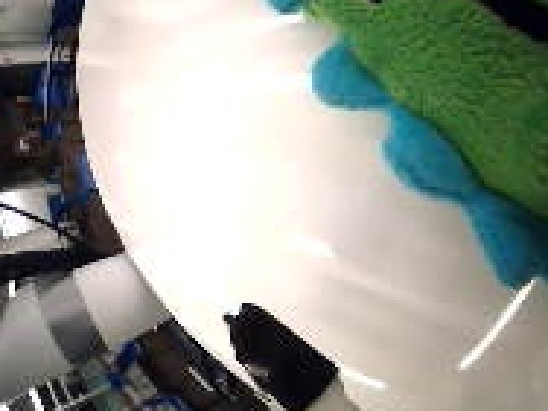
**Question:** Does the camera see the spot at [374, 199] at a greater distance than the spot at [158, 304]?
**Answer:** No

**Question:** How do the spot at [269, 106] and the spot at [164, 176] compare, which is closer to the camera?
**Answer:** The spot at [269, 106]

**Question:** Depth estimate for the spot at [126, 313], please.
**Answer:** About 184 mm

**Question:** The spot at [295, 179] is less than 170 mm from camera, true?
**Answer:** Yes

